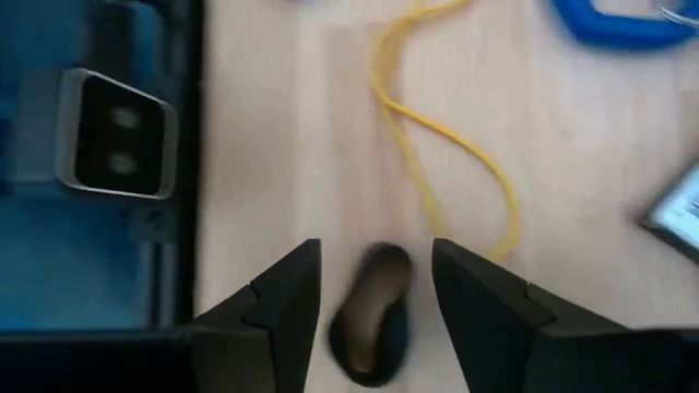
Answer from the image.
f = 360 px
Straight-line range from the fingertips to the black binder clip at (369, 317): 3 centimeters.
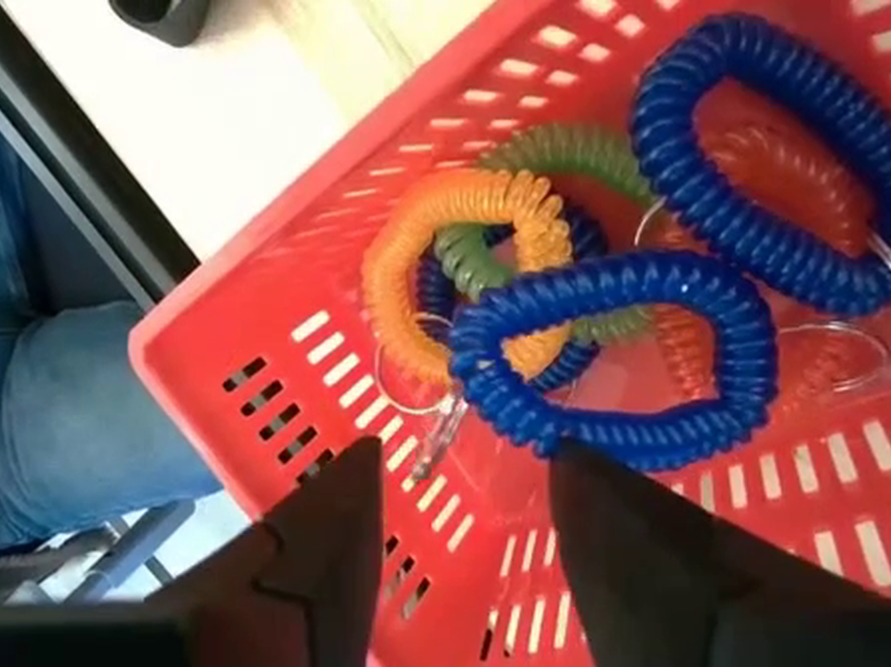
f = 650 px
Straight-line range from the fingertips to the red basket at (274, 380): 7 centimeters.
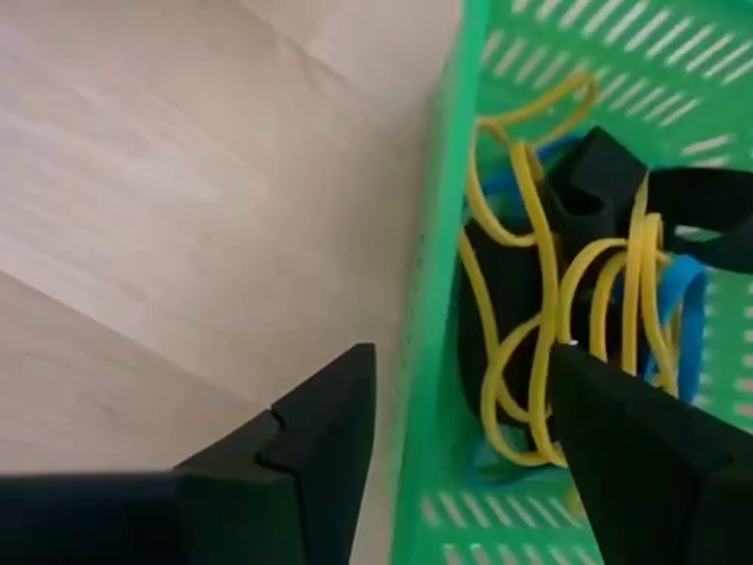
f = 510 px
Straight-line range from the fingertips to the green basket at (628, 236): 6 centimeters.
